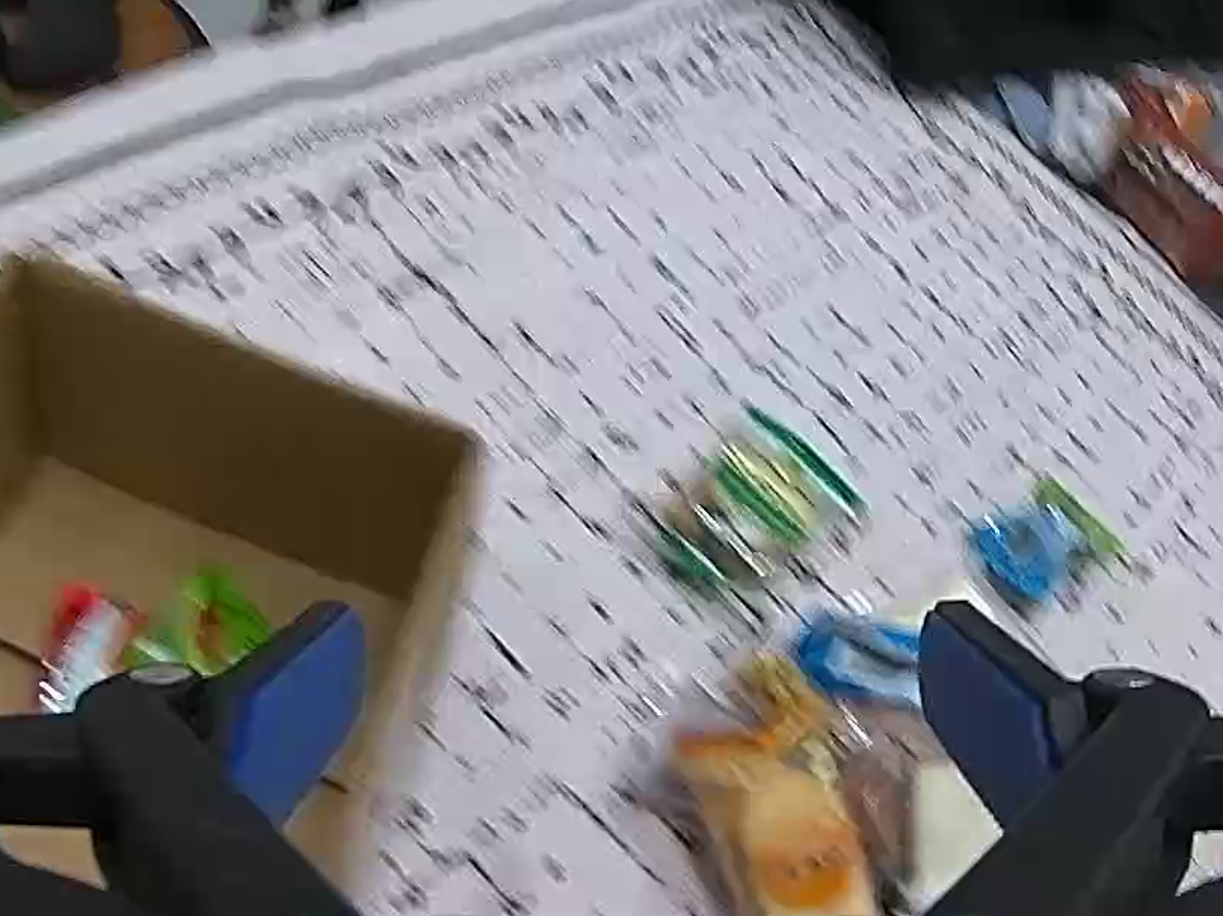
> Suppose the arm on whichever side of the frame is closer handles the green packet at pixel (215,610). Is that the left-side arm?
yes
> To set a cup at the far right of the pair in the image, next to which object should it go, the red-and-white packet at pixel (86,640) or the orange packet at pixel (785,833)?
the orange packet
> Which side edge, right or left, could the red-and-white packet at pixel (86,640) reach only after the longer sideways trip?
right
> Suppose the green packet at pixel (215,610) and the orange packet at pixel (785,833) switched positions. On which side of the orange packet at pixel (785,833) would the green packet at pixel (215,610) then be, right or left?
right
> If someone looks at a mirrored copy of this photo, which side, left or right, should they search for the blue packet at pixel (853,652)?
left
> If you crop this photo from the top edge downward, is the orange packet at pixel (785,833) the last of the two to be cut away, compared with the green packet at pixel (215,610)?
yes
